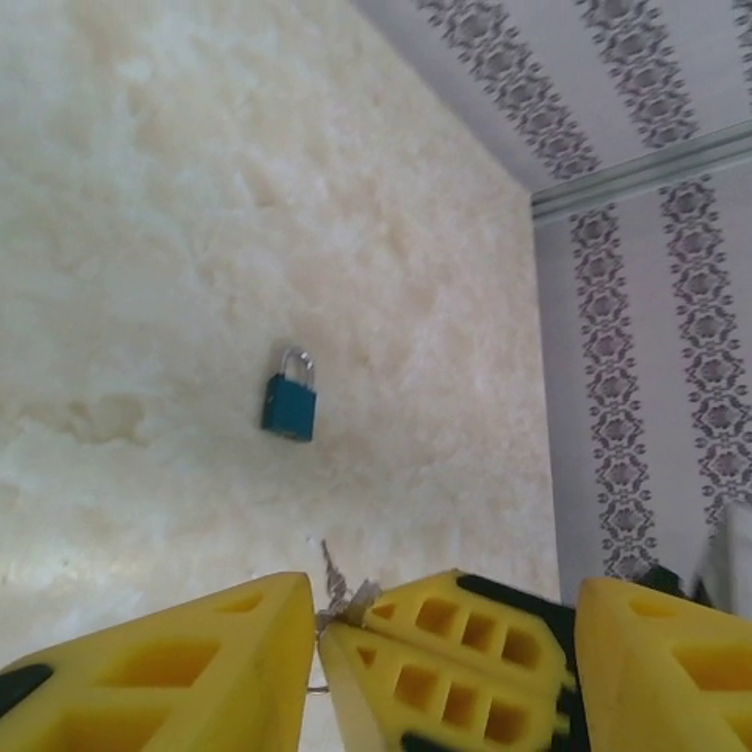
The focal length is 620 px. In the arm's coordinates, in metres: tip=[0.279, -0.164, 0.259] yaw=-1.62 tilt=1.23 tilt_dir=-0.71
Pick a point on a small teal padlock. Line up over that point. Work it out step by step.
Small teal padlock: at (289, 403)
Spot straight below the gripper: left of the image
Error right in the image ≈ 0.188 m
Error up in the image ≈ 0.131 m
Image right, in the arm's axes = (cos(yaw), sin(yaw)) = (cos(-1.62), sin(-1.62)) = (-0.049, -0.999)
Image up, in the arm's axes = (-sin(yaw), cos(yaw)) = (0.999, -0.049)
Move = error right × image right + error up × image up = 0.188 × (-0.049, -0.999) + 0.131 × (0.999, -0.049) = (0.122, -0.194) m
New position = tip + move = (0.279, -0.164) + (0.122, -0.194) = (0.401, -0.358) m
Distance to move = √(0.122² + (-0.194)²) = 0.229 m
Lined up to begin with (within 0.02 m)? 0.229 ≥ 0.02, so no
